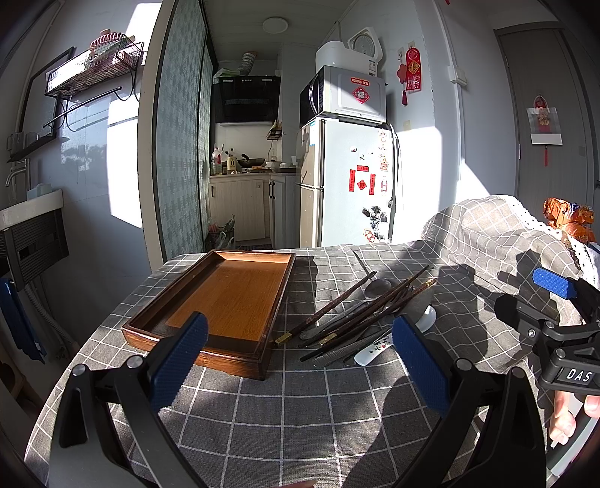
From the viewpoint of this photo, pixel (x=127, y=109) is 47.4 cm away.
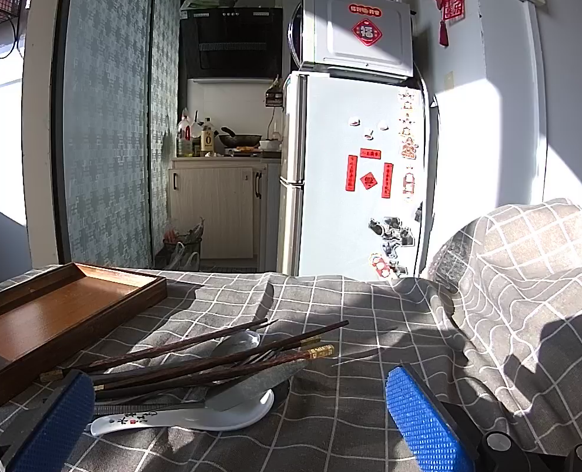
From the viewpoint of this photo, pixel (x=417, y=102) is 92.6 cm away.
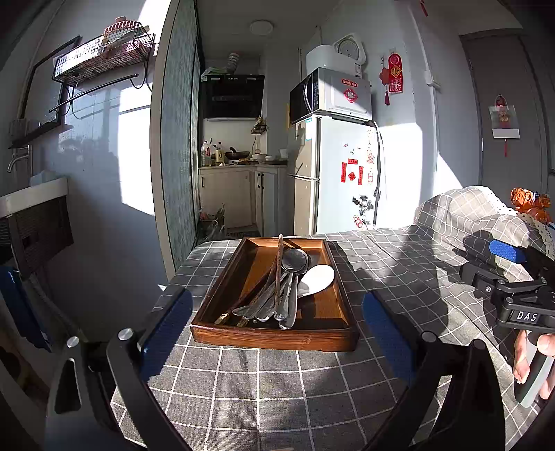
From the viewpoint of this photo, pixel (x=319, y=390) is 14.8 cm away.
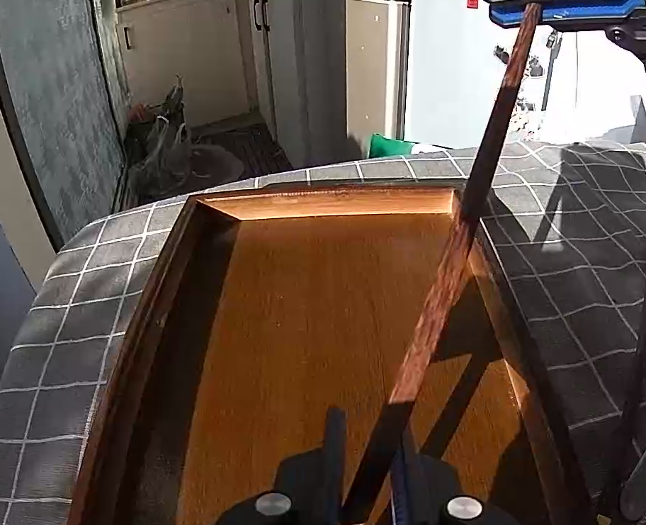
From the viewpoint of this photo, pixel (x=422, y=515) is 7.0 cm away.
